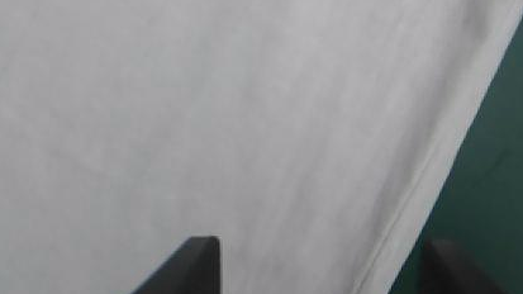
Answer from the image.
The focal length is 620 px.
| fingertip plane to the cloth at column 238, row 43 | 11.4 cm |
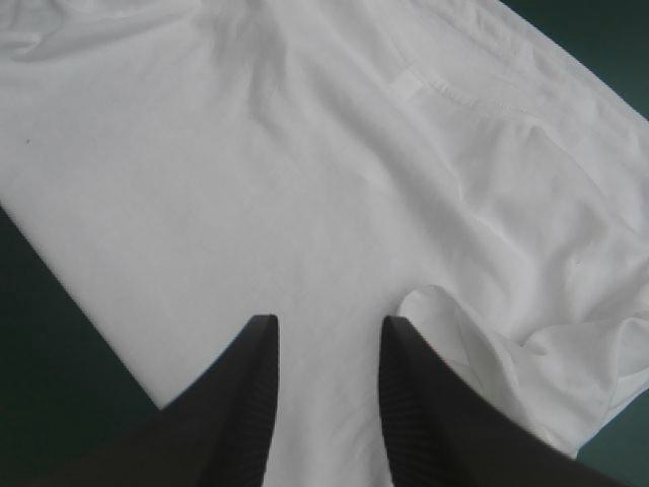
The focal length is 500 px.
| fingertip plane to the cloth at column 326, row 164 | 19.2 cm |
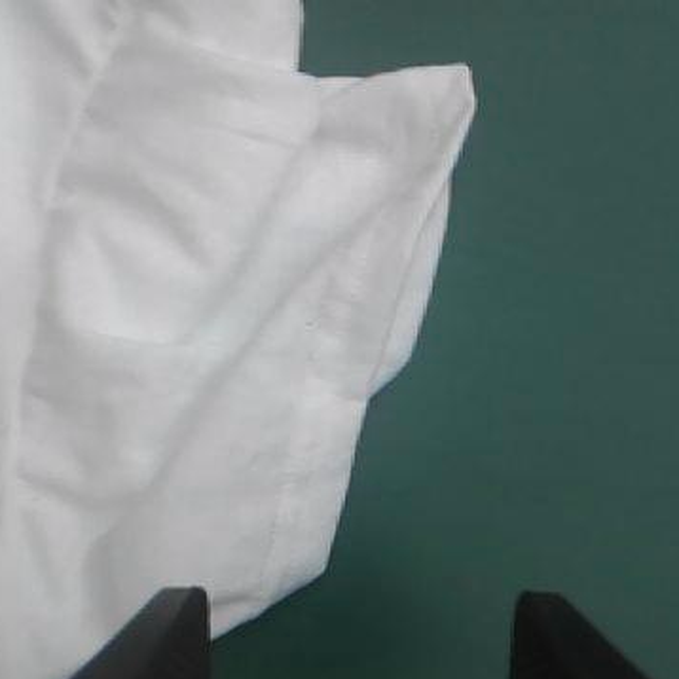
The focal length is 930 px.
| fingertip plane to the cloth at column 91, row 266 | 13.4 cm |
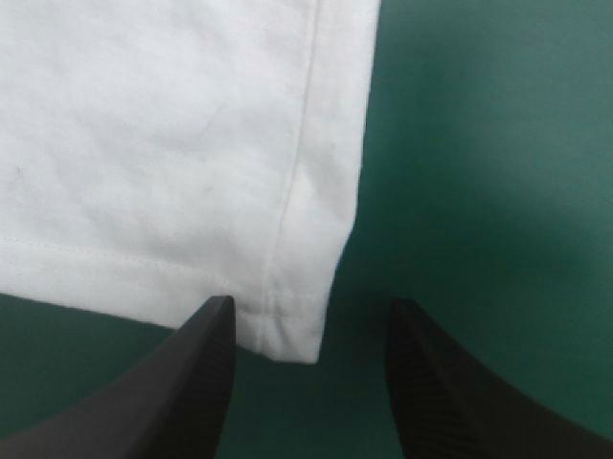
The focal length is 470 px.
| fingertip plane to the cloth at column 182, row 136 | 1.6 cm |
